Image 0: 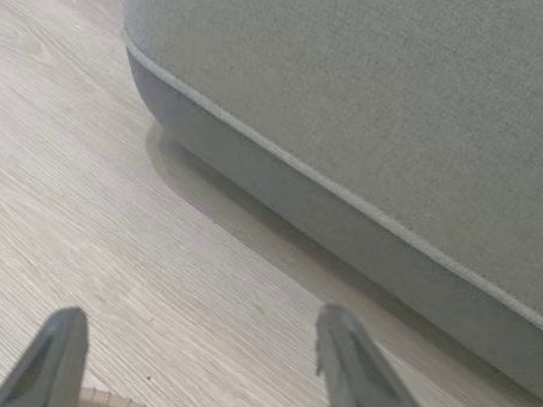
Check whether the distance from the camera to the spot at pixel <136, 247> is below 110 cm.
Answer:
Yep
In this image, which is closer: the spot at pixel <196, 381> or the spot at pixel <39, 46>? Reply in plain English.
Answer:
The spot at pixel <196, 381>, it seems.
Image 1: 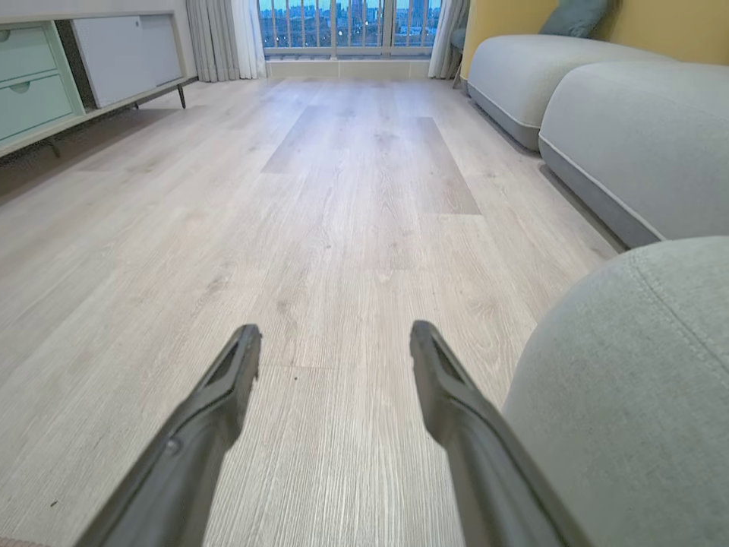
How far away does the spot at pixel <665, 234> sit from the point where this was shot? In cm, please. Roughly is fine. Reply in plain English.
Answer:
It's roughly 79 cm from the lens.
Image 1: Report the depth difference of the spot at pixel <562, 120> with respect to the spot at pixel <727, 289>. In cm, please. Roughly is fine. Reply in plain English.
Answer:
It's 100 cm deeper.
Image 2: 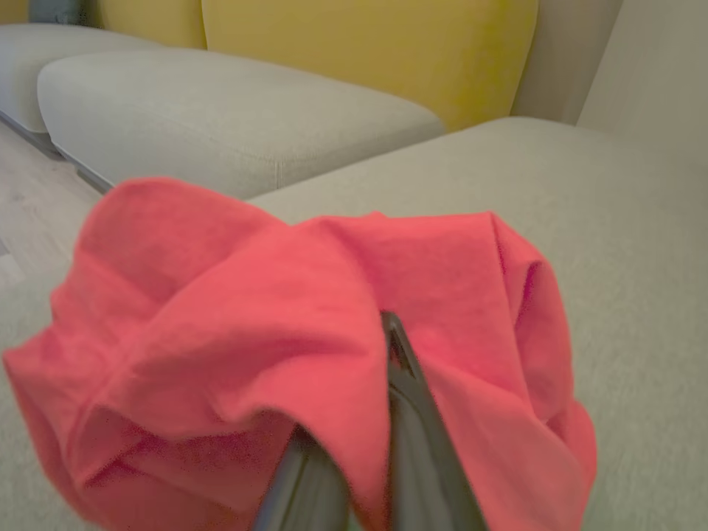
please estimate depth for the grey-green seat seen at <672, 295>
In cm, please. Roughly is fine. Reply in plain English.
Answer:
That's 28 cm.
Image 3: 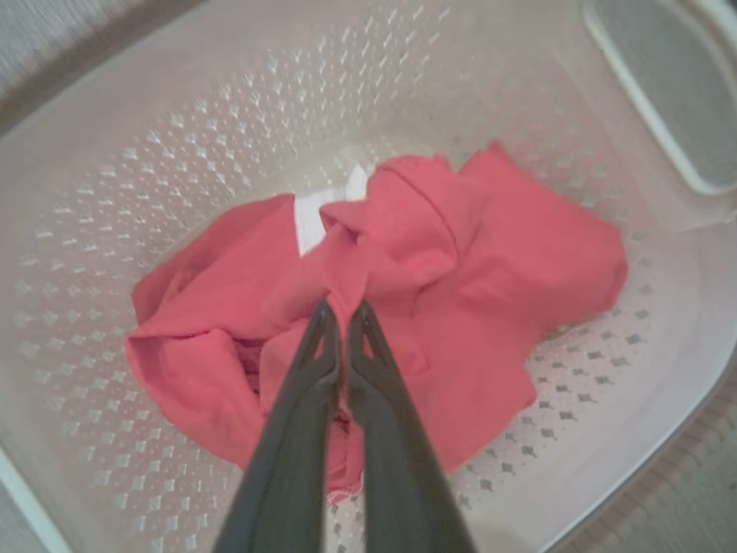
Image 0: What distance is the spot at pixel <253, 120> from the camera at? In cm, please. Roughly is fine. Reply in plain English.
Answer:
I'd estimate 48 cm.
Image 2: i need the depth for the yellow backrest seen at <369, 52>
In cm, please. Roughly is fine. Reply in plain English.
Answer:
About 105 cm.
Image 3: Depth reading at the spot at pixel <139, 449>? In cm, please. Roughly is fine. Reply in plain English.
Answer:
It's roughly 19 cm from the lens.
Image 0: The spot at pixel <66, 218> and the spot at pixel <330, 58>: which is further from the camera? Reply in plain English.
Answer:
I'd go with the spot at pixel <66, 218>.
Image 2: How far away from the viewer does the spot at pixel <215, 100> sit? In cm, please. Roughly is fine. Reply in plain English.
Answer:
Looks like 74 cm.
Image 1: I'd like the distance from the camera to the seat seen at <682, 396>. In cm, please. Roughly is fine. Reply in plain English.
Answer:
Close to 21 cm.
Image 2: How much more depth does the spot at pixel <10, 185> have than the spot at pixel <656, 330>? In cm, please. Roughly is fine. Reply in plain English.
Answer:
Estimated 93 cm.
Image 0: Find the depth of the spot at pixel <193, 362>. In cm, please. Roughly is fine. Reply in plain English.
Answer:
It's roughly 45 cm from the lens.
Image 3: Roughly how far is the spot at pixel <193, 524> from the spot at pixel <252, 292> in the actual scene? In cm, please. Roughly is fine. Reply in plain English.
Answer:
It comes to 12 cm.
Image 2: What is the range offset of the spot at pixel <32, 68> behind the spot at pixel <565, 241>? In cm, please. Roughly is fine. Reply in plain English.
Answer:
by 83 cm
